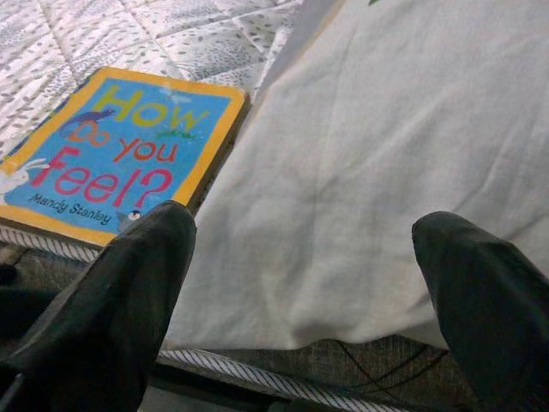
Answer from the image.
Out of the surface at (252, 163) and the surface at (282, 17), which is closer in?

The surface at (252, 163) is closest.

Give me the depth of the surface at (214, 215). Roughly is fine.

The surface at (214, 215) sits about 17 cm away.

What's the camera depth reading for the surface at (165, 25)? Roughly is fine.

Depth: 44 cm.

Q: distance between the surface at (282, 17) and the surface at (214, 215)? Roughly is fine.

Around 36 cm.

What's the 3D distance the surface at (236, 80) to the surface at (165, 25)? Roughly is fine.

15 cm or so.

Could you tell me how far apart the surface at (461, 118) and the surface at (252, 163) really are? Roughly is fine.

My estimate is 9 cm.

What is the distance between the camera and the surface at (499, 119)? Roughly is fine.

That's 12 cm.

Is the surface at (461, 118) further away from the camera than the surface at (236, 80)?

No.

